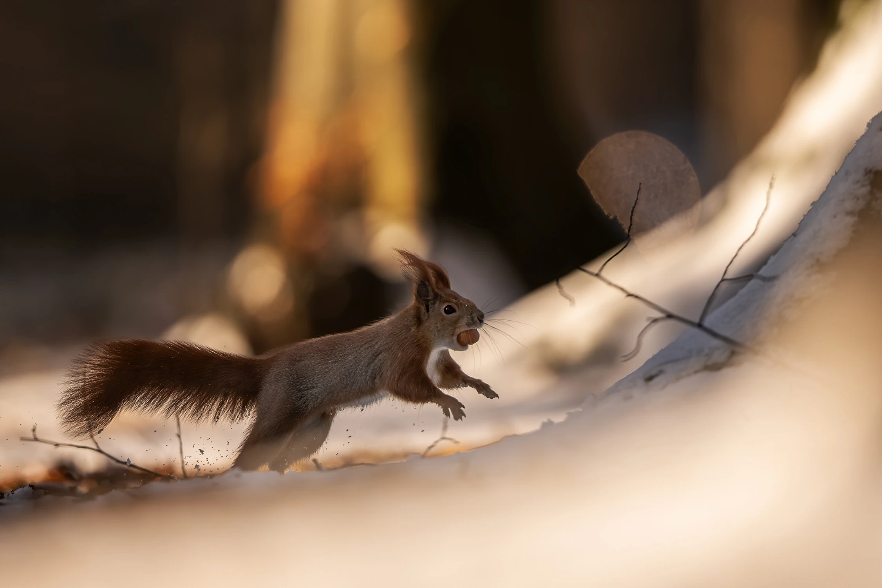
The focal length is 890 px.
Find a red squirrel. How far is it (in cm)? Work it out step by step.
Location: (287, 377)
Edges: (61, 409), (477, 338)
Apparent span = sqrt((477 - 61)^2 + (409 - 338)^2) = 422 px
Physical span: about 35.6 cm
Distance = focal length * physical span / apparent span = 890 * 35.6 / 422 = 75.1 cm
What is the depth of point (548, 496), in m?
0.69
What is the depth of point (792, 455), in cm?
66.8
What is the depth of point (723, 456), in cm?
68.3
